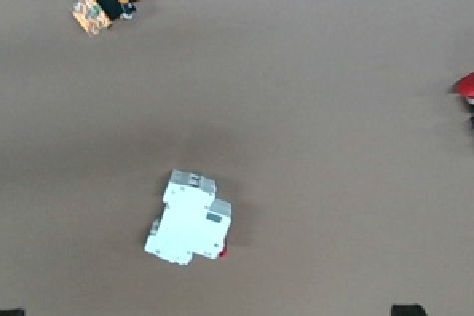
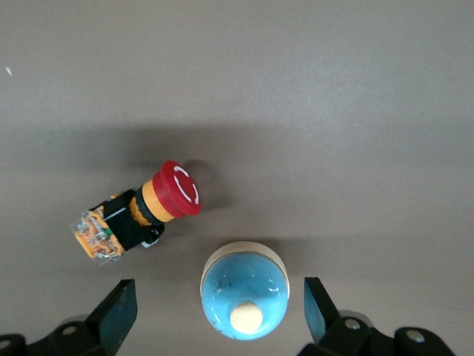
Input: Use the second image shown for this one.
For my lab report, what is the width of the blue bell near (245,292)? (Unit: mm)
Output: 59 millimeters
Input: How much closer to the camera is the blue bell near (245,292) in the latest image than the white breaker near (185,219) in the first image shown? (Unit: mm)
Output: 393 millimeters
